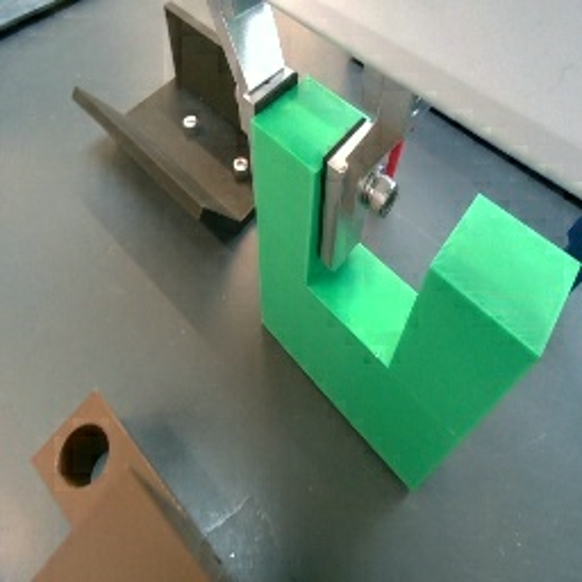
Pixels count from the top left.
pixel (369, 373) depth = 5.7 inches
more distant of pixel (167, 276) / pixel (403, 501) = pixel (167, 276)
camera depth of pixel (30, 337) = 7.6 inches
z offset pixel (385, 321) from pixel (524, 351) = 2.1 inches
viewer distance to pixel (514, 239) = 3.9 inches
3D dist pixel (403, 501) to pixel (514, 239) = 4.3 inches
